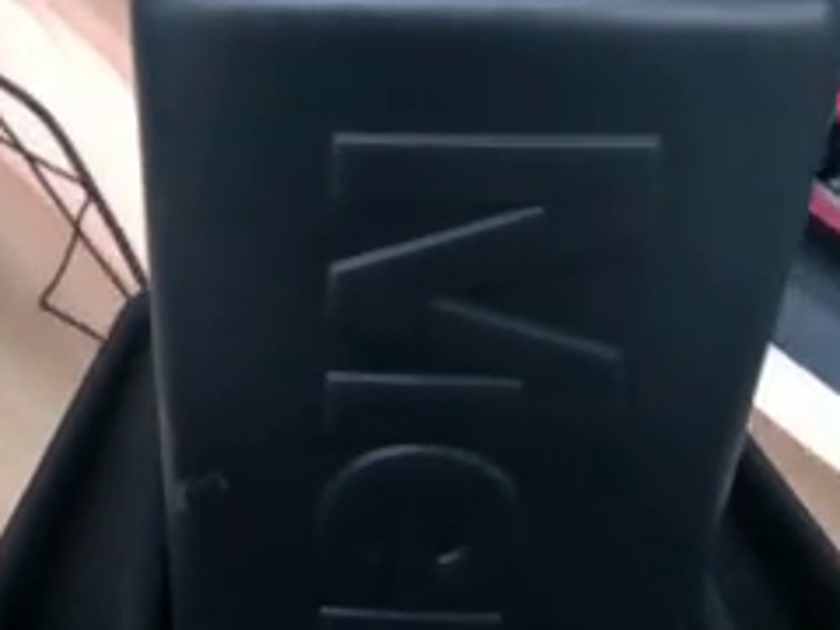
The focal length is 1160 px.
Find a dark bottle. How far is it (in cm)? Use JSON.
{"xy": [449, 106], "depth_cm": 5.6}
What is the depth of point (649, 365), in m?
0.064
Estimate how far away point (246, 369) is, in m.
0.065
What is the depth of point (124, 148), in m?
0.623
